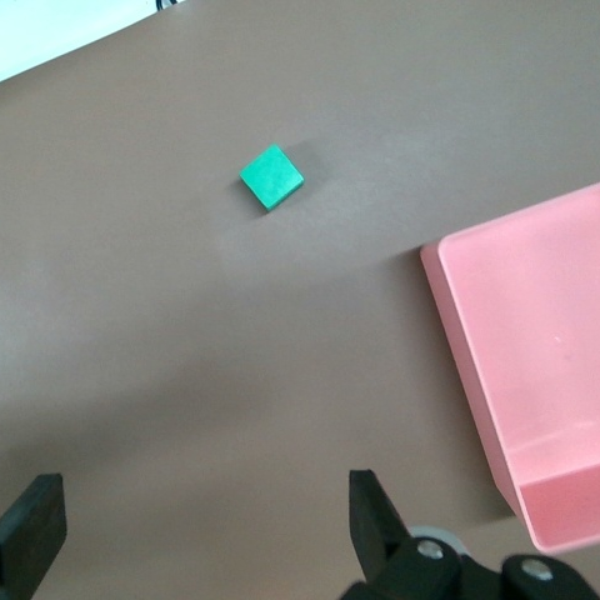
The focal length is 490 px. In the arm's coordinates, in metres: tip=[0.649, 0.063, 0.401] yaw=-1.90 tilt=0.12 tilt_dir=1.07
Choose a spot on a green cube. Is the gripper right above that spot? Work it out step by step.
Green cube: at (270, 175)
Where the gripper would land: (268, 319)
Offset right in the picture ≈ 0.005 m
Offset up in the picture ≈ 0.157 m
Picture right, in the arm's axes = (cos(yaw), sin(yaw)) = (cos(-1.90), sin(-1.90)) = (-0.323, -0.946)
Picture up, in the arm's axes = (-sin(yaw), cos(yaw)) = (0.946, -0.323)
Move = offset right × picture right + offset up × picture up = 0.005 × (-0.323, -0.946) + 0.157 × (0.946, -0.323) = (0.147, -0.055) m
New position = tip + move = (0.649, 0.063) + (0.147, -0.055) = (0.796, 0.008) m
Distance to move = √(0.147² + (-0.055)²) = 0.157 m
Lined up (within 0.02 m)? 0.157 ≥ 0.02, so no
